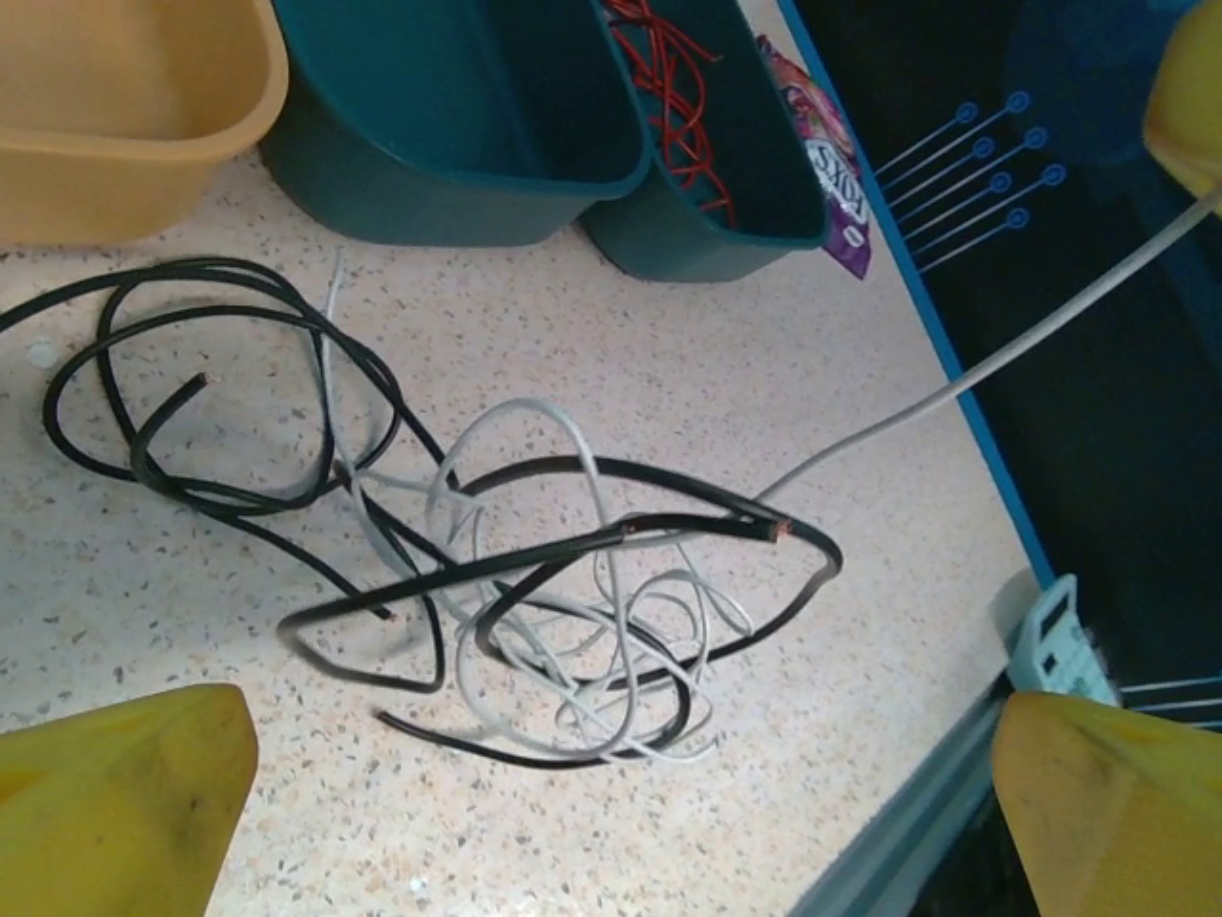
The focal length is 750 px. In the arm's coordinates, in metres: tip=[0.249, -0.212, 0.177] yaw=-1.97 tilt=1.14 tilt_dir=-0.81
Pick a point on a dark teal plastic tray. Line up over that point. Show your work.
Dark teal plastic tray: pixel (443, 123)
Where the gripper would land: (229, 800)
Offset right in the image ≈ 0.019 m
Offset up in the image ≈ 0.288 m
Image right, in the arm's axes = (cos(yaw), sin(yaw)) = (cos(-1.97), sin(-1.97)) = (-0.389, -0.921)
Image up, in the arm's axes = (-sin(yaw), cos(yaw)) = (0.921, -0.389)
Move = offset right * image right + offset up * image up = 0.019 * (-0.389, -0.921) + 0.288 * (0.921, -0.389) = (0.258, -0.130) m
New position = tip + move = (0.249, -0.212) + (0.258, -0.130) = (0.507, -0.342) m
Distance to move = sqrt(0.258^2 + (-0.130)^2) = 0.289 m
Already lined up (within 0.02 m)? 0.289 >= 0.02, so no
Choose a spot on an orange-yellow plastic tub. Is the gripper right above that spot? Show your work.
Orange-yellow plastic tub: pixel (128, 96)
Where the gripper would land: (229, 800)
Offset right in the image ≈ -0.089 m
Offset up in the image ≈ 0.212 m
Image right, in the arm's axes = (cos(yaw), sin(yaw)) = (cos(-1.97), sin(-1.97)) = (-0.389, -0.921)
Image up, in the arm's axes = (-sin(yaw), cos(yaw)) = (0.921, -0.389)
Move = offset right * image right + offset up * image up = -0.089 * (-0.389, -0.921) + 0.212 * (0.921, -0.389) = (0.230, 0.000) m
New position = tip + move = (0.249, -0.212) + (0.230, 0.000) = (0.479, -0.212) m
Distance to move = sqrt(0.230^2 + 0.000^2) = 0.230 m
Lined up (within 0.02 m)? 0.230 >= 0.02, so no
